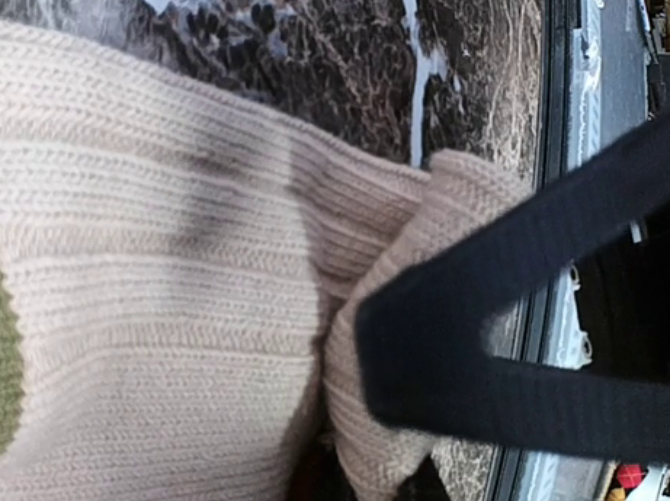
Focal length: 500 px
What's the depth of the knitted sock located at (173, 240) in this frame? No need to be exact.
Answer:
61mm
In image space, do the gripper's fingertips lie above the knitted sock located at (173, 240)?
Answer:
no
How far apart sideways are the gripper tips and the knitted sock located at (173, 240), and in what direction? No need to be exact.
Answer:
left: 27mm
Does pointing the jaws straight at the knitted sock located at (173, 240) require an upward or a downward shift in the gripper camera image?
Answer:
up
